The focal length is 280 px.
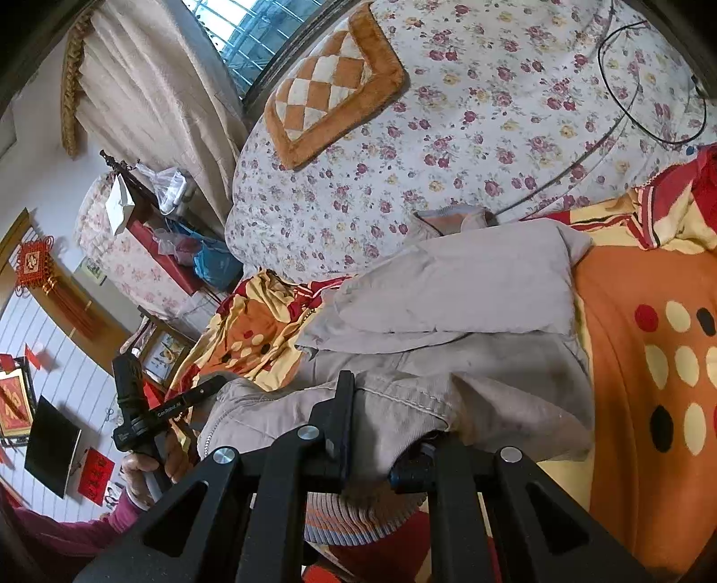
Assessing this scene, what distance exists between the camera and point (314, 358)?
44.4 centimetres

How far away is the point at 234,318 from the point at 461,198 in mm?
698

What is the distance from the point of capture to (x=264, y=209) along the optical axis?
799 mm

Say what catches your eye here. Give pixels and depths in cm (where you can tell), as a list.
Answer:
- black cable (650,90)
- ribbing (358,511): 8.5 cm

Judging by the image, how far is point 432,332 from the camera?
0.299m

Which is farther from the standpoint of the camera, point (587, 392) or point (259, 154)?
point (259, 154)

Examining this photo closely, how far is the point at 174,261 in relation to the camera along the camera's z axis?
3.463 ft

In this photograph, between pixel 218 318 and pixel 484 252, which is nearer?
pixel 484 252

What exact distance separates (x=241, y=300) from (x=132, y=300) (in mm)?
1307

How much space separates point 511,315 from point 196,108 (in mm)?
1134

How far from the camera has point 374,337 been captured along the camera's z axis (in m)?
0.365

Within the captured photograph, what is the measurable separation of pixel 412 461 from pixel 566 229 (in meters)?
0.328

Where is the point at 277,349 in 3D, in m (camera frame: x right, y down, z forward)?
(-0.201, 0.098, 0.617)

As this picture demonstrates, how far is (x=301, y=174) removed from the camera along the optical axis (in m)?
0.641

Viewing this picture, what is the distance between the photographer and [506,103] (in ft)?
1.058

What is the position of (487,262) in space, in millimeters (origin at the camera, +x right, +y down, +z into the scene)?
(148, -53, 303)

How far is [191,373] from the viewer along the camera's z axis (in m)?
0.681

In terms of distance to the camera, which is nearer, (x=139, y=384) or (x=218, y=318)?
(x=139, y=384)
